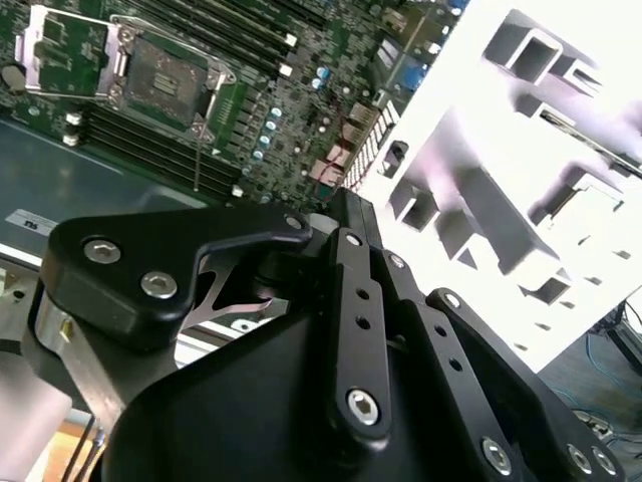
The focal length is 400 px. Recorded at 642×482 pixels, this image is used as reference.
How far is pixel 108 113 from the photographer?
33.9 cm

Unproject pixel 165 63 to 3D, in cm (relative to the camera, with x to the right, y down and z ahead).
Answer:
(-12.4, -14.1, 31.7)

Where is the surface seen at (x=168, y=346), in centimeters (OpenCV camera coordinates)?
(-2.8, 2.0, 7.4)

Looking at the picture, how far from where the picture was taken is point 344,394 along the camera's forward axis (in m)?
0.064

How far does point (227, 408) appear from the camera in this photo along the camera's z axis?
0.199 feet

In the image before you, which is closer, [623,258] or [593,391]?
[623,258]

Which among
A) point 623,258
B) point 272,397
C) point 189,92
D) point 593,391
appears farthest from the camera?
point 593,391

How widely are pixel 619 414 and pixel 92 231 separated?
2.384 metres

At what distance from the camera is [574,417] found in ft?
0.289

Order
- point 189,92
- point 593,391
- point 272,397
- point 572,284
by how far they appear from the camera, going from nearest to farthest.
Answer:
point 272,397 < point 189,92 < point 572,284 < point 593,391

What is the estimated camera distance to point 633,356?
1034 mm

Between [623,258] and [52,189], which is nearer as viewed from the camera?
[52,189]

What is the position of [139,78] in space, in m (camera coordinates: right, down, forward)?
(-0.147, -0.131, 0.323)

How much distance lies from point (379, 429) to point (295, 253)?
57 mm

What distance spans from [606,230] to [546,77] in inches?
7.14

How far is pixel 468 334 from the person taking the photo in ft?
0.347

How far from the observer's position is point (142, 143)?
0.353 meters

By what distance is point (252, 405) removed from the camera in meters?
0.063

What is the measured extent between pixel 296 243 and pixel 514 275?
8.08 inches

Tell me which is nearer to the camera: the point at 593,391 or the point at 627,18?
the point at 627,18

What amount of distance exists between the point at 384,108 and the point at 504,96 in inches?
4.70

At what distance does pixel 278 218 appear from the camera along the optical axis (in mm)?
112

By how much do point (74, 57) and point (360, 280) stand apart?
0.342 metres
